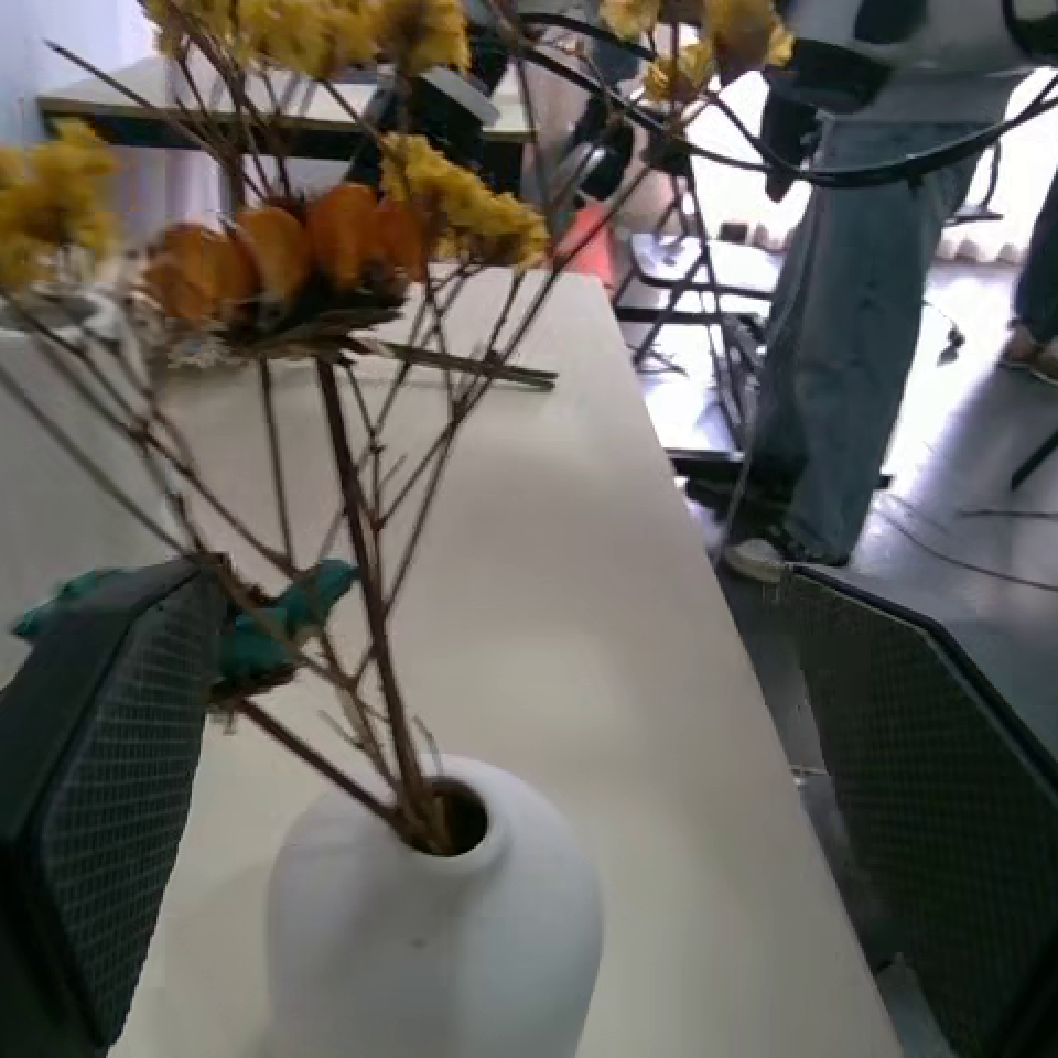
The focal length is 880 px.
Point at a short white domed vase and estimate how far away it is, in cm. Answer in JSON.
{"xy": [406, 953], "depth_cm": 16.4}
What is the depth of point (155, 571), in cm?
9.4
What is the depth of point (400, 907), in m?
0.168
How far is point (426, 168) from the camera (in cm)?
12.1
